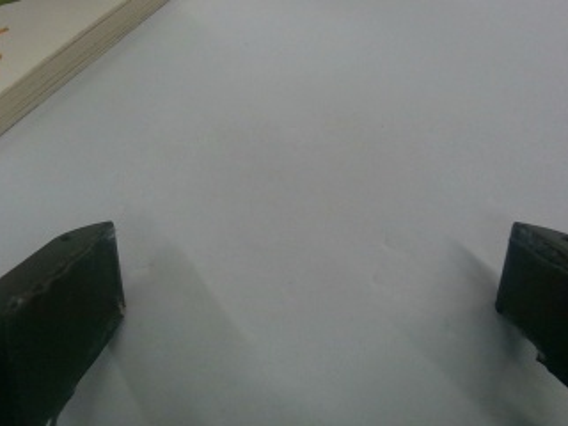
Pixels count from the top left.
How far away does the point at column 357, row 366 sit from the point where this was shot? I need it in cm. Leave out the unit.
9.0

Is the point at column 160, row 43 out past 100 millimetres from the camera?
yep

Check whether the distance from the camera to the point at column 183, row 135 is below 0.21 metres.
yep

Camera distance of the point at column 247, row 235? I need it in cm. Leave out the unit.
10.4

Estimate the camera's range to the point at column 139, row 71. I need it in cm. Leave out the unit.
13.0

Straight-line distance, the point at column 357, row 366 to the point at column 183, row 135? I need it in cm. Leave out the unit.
8.2

